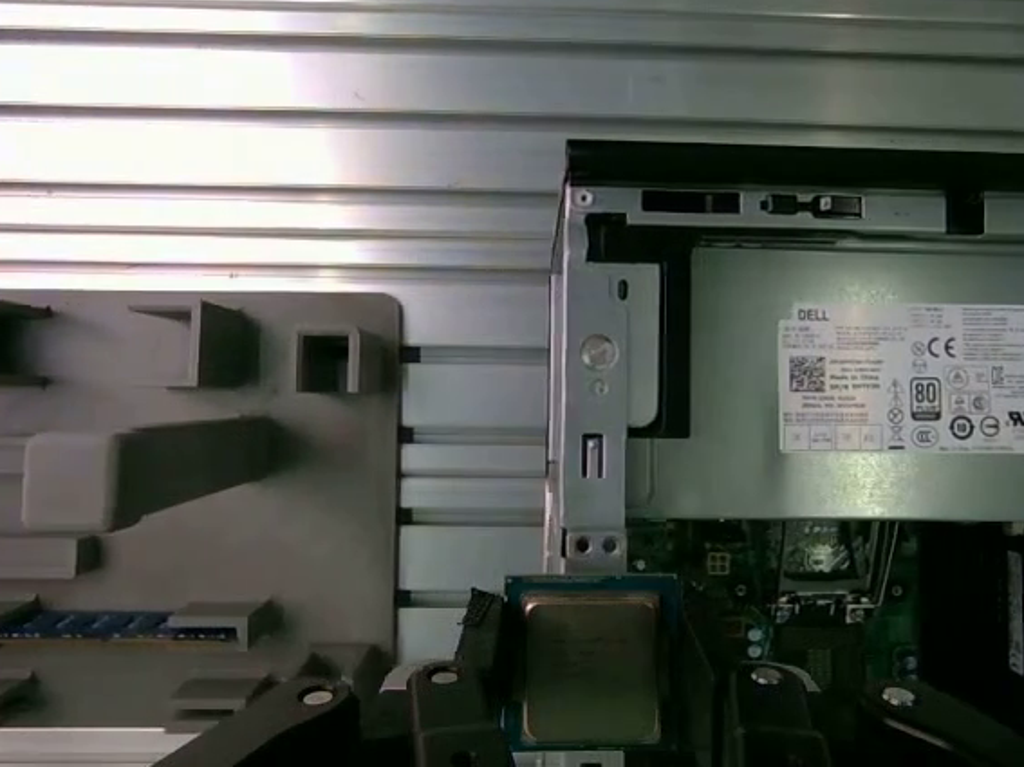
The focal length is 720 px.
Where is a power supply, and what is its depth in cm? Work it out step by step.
Location: (876, 387)
Opposite edges: (863, 246), (863, 517)
Size in pixels = 517 − 246 = 271 px
True size ≈ 7.7 cm
Depth = focal length × true size / size in pixels = 720 × 7.7 / 271 = 20.5 cm
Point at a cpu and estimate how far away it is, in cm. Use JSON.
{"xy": [591, 668], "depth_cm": 14.9}
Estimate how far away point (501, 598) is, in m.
0.15
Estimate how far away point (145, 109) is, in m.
0.36
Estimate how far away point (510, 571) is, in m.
0.35
